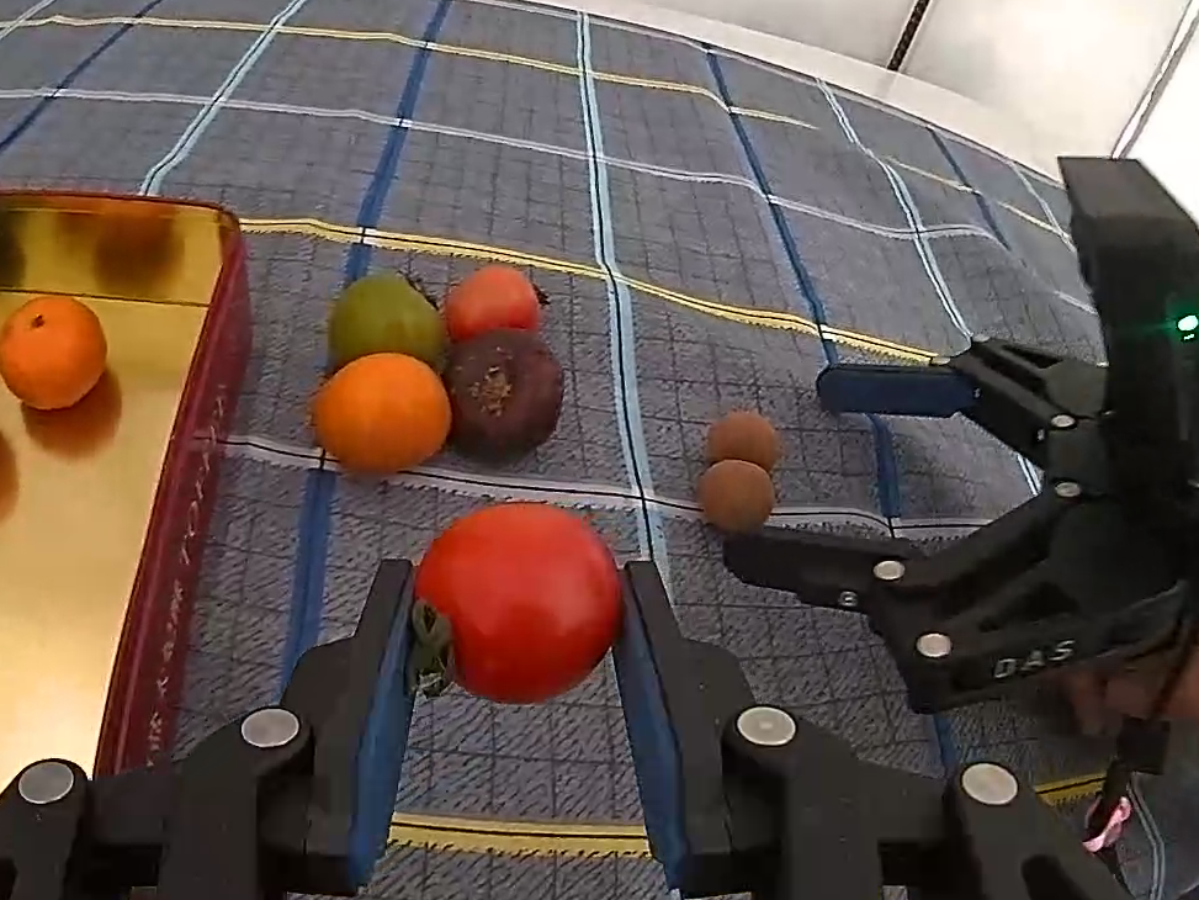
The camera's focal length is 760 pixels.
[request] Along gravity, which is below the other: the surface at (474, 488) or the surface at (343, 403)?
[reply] The surface at (474, 488)
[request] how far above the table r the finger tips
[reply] 8.0 centimetres
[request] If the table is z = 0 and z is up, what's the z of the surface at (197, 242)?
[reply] 3.5 centimetres
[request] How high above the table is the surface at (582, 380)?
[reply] 0.0 centimetres
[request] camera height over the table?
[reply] 19.9 centimetres
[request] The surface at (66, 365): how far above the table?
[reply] 2.3 centimetres
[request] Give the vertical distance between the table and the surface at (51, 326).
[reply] 3.1 centimetres
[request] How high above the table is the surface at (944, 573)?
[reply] 7.5 centimetres
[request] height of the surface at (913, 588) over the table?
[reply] 7.0 centimetres
